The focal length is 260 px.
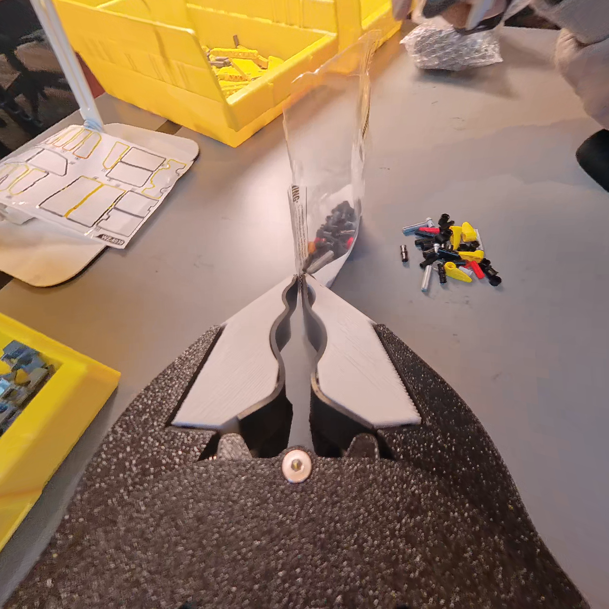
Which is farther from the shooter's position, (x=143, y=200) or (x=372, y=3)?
(x=372, y=3)

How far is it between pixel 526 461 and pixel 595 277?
0.159 m

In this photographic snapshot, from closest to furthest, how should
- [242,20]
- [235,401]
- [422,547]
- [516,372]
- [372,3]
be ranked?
[422,547] → [235,401] → [516,372] → [242,20] → [372,3]

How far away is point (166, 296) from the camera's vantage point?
21.1cm

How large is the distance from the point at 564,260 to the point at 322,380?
25.1 cm

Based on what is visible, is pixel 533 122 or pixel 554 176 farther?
pixel 533 122

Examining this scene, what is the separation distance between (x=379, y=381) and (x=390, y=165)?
0.899ft

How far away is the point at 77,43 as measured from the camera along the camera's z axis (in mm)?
314

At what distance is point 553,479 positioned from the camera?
0.141 metres

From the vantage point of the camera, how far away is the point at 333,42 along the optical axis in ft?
1.041

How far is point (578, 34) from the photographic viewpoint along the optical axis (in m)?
0.181

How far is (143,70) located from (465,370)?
437 mm

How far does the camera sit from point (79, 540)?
45 millimetres

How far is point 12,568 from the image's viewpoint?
0.133 meters

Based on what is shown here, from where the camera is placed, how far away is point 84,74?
0.424m

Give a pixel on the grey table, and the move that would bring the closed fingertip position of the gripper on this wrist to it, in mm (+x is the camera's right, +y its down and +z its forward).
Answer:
(461, 346), offset (110, 44, 26)

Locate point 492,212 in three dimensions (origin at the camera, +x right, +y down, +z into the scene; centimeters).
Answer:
(17.4, -8.5, 23.6)

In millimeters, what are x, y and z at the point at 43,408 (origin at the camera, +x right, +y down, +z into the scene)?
(-126, 50, 123)
